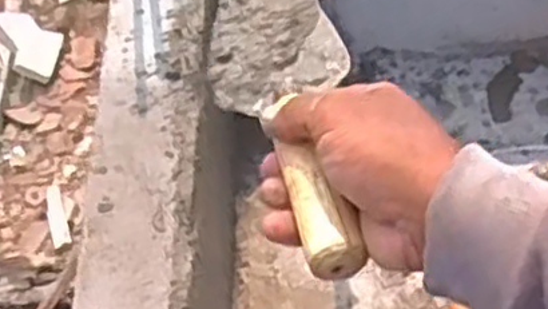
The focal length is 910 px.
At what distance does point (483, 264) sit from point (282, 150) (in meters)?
0.146

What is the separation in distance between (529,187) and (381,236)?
0.258 ft

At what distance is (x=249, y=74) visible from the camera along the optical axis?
2.046 feet

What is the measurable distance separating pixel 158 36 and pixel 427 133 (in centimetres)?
40.8

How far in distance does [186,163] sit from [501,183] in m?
0.357

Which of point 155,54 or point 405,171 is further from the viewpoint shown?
point 155,54

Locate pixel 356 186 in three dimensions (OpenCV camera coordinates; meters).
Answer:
(0.040, 0.016, 0.446)

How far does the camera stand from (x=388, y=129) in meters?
0.438

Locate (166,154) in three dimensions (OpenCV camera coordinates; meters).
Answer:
(-0.086, 0.000, 0.735)

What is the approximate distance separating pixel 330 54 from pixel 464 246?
239 mm

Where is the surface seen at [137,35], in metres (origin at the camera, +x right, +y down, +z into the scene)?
(-0.118, -0.102, 0.800)

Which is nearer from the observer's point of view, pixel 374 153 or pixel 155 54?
pixel 374 153

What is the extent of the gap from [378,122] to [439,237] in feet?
0.205

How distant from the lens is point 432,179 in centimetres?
42.6

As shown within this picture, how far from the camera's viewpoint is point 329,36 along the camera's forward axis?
631 millimetres

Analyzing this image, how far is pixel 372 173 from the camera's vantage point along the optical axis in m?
0.435

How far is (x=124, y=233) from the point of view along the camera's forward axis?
0.703 metres

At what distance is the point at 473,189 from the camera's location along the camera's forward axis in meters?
0.419

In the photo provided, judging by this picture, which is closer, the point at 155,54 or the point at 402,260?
the point at 402,260

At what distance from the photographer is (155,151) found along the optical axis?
73.8 cm

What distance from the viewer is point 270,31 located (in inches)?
24.82
